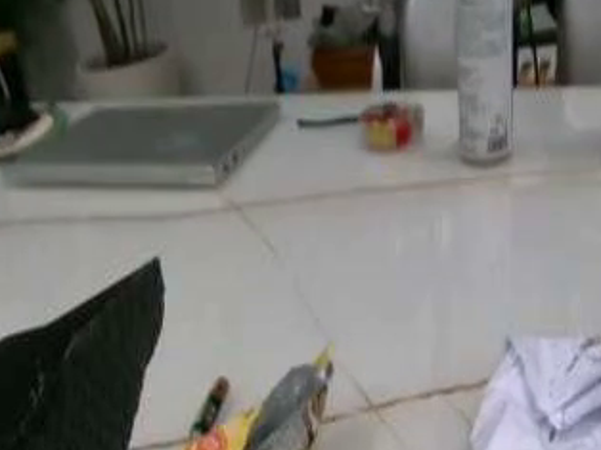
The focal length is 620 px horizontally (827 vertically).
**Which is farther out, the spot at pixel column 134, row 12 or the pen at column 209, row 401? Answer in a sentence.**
The spot at pixel column 134, row 12 is the farther one.

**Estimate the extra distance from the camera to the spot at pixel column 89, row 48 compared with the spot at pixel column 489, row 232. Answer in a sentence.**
The spot at pixel column 89, row 48 is farther by 101.7 in.

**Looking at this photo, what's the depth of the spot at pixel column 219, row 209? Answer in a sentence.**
I'd say 25.9 in.

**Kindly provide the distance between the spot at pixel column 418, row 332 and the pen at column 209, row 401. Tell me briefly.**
approx 6.0 in

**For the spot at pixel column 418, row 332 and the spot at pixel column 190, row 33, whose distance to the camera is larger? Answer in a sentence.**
I think the spot at pixel column 190, row 33.

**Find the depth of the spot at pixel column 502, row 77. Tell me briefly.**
23.4 in from the camera.

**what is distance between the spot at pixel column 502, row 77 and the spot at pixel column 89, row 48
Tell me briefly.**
Roughly 111.9 in.

